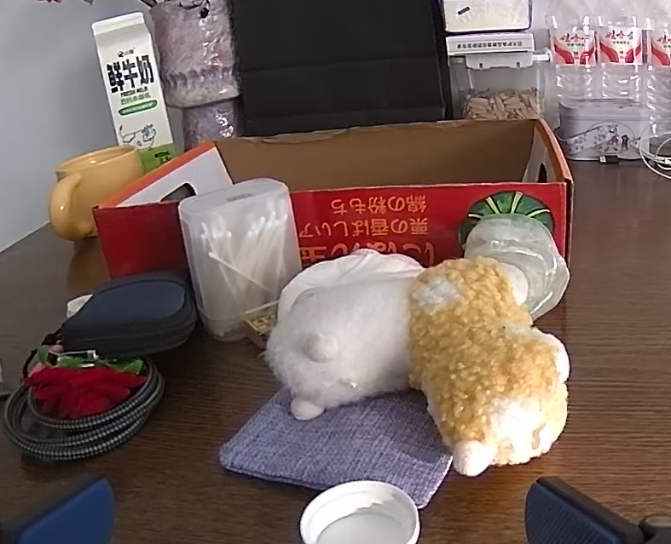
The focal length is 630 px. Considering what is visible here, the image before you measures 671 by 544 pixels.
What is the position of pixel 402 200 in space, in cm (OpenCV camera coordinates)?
(4.0, -4.3, 37.9)

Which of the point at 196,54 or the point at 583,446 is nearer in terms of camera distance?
the point at 583,446

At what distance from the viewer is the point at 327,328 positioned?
0.872 ft

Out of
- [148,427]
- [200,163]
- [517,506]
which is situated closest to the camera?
[517,506]

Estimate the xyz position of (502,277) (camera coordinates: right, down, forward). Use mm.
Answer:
(73, 2, 270)

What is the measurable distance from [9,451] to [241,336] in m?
0.151

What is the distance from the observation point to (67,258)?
1.888 ft

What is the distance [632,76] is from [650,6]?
3.94 inches

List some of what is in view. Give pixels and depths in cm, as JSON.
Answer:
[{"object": "grey cloth pouch", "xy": [345, 450], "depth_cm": 25.2}, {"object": "cotton swab box", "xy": [239, 254], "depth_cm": 35.9}]

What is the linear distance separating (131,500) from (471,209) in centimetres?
24.8

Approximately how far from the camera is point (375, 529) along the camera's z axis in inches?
8.23

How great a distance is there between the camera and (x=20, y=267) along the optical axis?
1.891ft

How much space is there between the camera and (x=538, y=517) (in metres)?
0.120

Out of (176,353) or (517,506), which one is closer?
(517,506)

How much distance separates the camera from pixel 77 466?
0.901 ft

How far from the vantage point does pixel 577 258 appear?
428 mm

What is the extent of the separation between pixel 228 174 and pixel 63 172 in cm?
17.4

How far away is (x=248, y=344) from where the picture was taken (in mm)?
368
